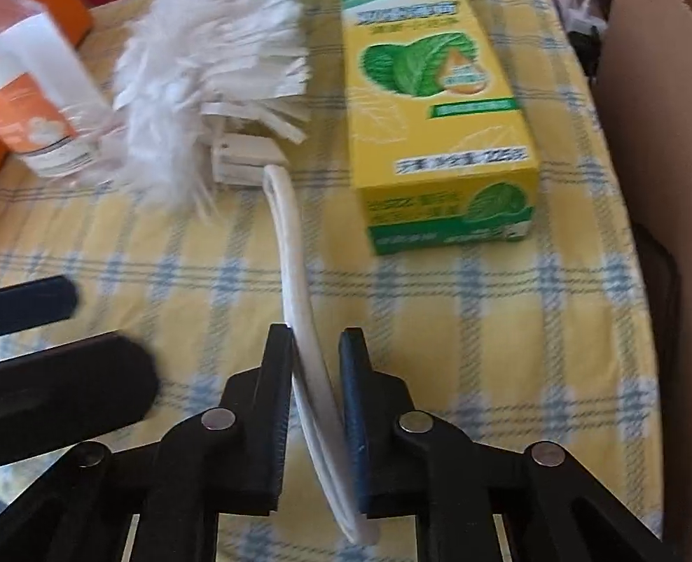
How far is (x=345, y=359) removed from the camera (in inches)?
4.29

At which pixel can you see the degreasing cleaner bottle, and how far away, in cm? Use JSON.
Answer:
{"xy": [17, 90], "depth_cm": 12.8}

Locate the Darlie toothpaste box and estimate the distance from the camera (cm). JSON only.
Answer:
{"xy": [430, 90], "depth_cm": 12.7}

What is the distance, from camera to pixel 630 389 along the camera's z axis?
0.115m

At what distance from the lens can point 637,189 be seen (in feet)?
0.596

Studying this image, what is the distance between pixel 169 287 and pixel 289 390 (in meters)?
0.087

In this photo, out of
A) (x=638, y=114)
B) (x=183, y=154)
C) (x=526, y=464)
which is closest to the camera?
(x=526, y=464)

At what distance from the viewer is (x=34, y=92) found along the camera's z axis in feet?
0.434

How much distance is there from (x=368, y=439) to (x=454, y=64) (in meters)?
0.120

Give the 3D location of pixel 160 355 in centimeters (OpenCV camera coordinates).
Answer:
(-6.8, 2.9, 14.7)

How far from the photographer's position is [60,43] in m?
0.135

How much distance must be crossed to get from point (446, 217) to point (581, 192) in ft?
0.217

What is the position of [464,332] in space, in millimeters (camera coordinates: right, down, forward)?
(38, 17, 135)

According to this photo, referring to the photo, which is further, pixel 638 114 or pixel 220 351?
pixel 638 114

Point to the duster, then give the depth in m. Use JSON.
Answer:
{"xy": [213, 69], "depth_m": 0.141}

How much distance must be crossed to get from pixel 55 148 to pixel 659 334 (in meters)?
0.276

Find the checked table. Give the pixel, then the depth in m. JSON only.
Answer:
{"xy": [465, 321], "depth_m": 0.136}

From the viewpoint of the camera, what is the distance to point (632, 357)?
119mm

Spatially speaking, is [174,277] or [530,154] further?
[174,277]

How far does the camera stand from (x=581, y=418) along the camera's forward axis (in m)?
0.115

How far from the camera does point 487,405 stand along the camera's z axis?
0.123 metres
